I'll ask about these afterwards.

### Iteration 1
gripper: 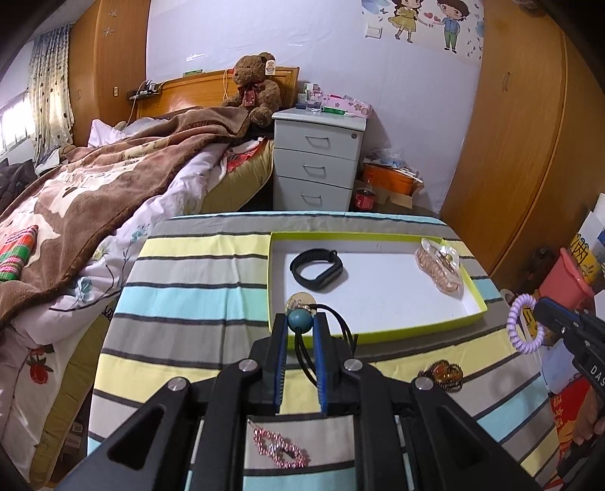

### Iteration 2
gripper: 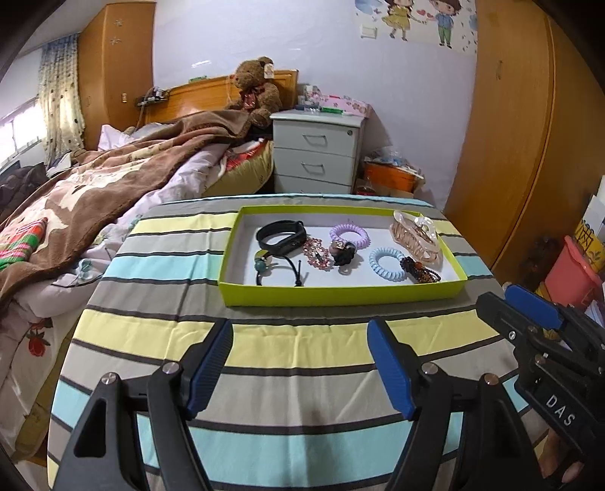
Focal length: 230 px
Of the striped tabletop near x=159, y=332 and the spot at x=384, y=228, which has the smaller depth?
striped tabletop near x=159, y=332
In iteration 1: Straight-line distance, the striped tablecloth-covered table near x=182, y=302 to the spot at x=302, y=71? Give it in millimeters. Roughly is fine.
1452
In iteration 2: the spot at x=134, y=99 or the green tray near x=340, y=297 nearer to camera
green tray near x=340, y=297
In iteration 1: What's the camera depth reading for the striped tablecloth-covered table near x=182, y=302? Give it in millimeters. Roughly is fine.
247
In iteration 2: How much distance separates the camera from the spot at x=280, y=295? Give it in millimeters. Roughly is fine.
215
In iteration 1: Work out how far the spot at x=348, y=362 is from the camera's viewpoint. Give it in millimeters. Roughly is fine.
76
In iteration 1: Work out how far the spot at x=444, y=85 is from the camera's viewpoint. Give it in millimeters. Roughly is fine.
862
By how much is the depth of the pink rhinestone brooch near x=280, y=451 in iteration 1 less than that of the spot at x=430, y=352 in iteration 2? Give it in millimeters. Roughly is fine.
47
